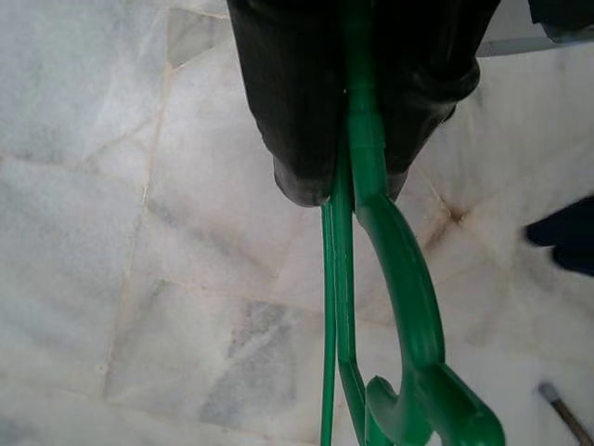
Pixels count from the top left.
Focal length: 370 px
* **pixel column 306, row 191 depth from viewpoint:** 3.1 inches.
* **pixel column 218, row 113 depth from viewpoint:** 24.6 inches.
* **pixel column 139, row 224 depth from viewpoint:** 24.8 inches.
* **pixel column 188, row 346 depth from viewpoint:** 26.0 inches.
* **pixel column 579, row 111 depth from viewpoint:** 28.8 inches.
* **pixel column 543, row 362 depth from viewpoint:** 30.6 inches.
* **range to pixel column 142, row 45:** 23.8 inches.
